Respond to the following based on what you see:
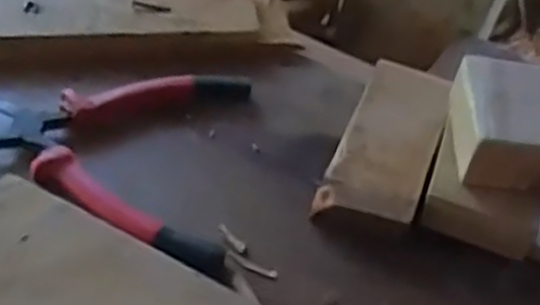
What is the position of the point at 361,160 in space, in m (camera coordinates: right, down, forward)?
(0.056, 0.005, 0.461)

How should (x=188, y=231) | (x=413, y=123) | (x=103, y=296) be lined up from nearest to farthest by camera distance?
(x=103, y=296), (x=188, y=231), (x=413, y=123)

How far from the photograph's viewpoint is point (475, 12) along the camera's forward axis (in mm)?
750

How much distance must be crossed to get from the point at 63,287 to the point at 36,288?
14mm

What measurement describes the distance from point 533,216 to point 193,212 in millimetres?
203

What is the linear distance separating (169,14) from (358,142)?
17.4 cm

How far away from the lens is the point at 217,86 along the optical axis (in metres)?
0.513

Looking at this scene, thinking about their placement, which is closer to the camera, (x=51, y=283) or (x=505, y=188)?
(x=51, y=283)

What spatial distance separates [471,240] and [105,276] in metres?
0.217

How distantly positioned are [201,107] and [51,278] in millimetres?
166

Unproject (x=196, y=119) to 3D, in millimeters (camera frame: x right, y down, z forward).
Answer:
(-50, -23, 503)

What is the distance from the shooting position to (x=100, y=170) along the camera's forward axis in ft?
1.480

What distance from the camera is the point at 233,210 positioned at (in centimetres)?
45.6

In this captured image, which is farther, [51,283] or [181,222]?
[181,222]

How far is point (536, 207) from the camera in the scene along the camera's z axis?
0.456 meters

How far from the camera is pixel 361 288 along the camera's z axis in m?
0.434

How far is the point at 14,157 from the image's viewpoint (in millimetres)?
467

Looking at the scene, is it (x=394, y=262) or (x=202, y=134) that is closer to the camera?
(x=394, y=262)

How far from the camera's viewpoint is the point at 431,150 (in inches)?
18.70

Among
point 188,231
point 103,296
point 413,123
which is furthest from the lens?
point 413,123

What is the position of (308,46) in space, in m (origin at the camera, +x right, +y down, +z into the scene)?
(0.030, -0.082, 0.566)

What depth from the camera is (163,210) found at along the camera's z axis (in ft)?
1.449

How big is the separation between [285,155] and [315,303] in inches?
4.31
